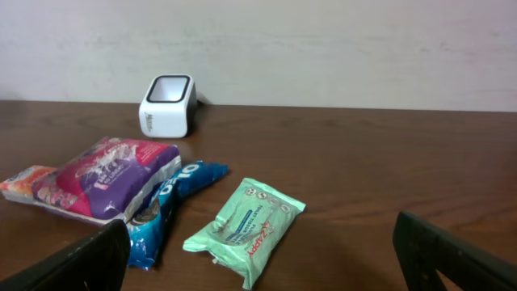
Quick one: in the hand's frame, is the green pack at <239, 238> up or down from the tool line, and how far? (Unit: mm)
The up/down move of the end effector in its own frame that lines it up with the green pack at <239, 238> is 119 mm down.
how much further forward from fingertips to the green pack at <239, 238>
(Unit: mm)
In the pointing direction, the distance still to close between the jaws and the green pack at <239, 238> is 124 mm.
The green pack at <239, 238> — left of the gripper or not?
Yes.
